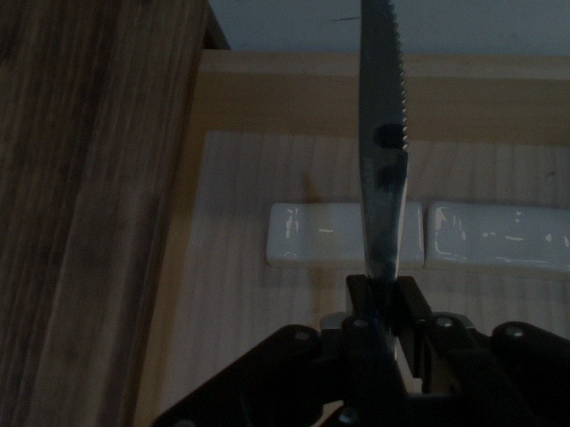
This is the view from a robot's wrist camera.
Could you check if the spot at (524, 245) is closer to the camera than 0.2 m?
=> no
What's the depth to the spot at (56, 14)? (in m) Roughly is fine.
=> 0.34 m
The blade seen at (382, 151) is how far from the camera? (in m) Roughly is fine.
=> 0.15 m
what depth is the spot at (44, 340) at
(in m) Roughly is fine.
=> 0.28 m
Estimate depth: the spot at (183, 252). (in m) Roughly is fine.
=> 0.40 m
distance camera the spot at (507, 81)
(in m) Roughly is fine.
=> 0.30 m
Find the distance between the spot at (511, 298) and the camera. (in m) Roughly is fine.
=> 0.35 m
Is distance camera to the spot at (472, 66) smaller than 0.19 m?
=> no
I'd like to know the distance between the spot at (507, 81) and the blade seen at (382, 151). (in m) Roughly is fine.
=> 0.19 m
